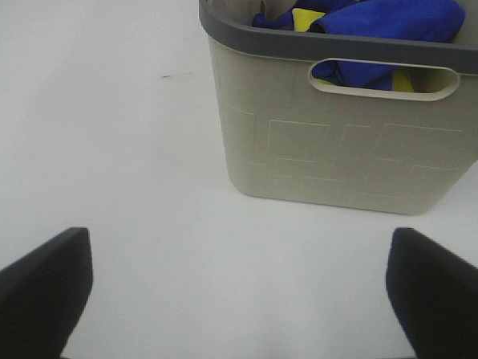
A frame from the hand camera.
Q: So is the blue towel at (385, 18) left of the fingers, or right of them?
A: Right, I think.
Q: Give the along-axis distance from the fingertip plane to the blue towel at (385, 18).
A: 327 millimeters in the pointing direction.
